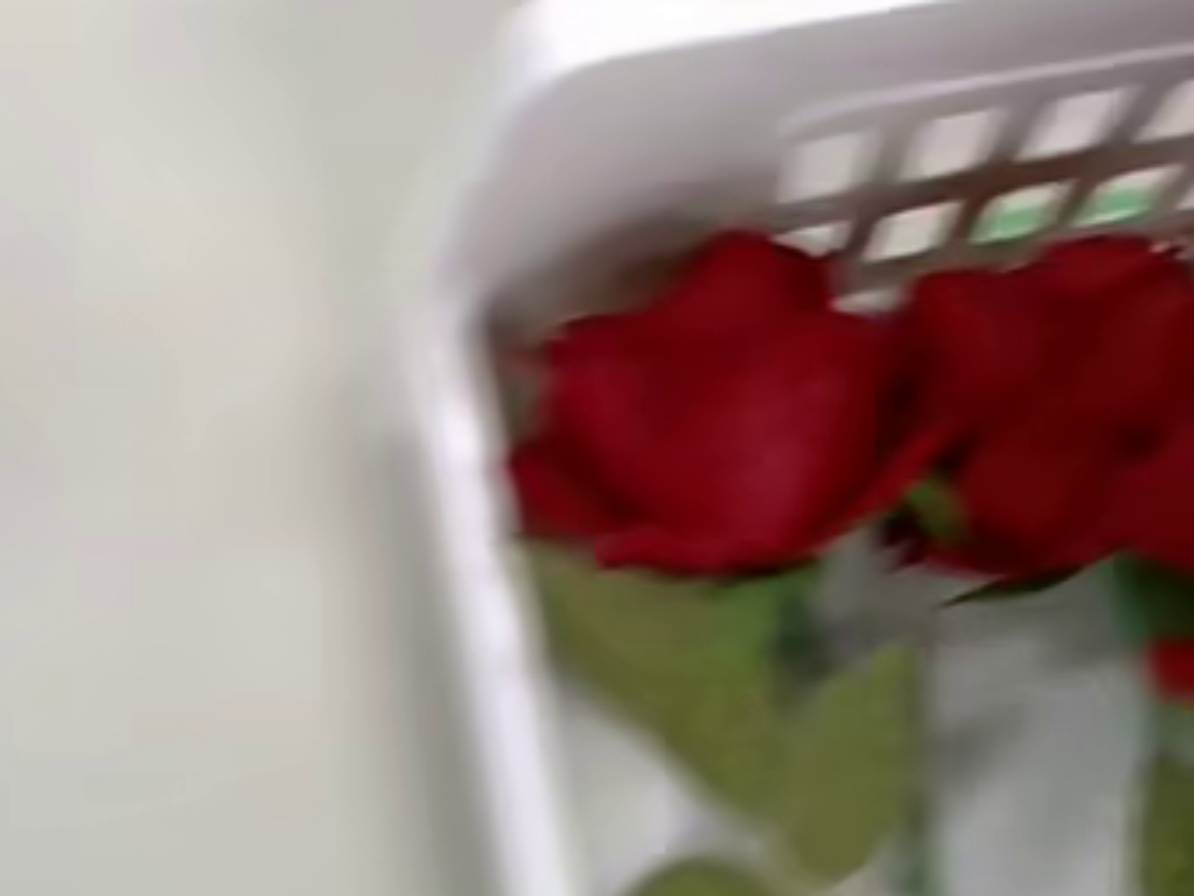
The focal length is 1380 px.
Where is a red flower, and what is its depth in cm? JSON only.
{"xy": [733, 414], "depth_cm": 25.3}
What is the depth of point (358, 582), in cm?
32.2
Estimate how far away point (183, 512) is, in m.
0.325
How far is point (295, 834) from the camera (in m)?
0.314
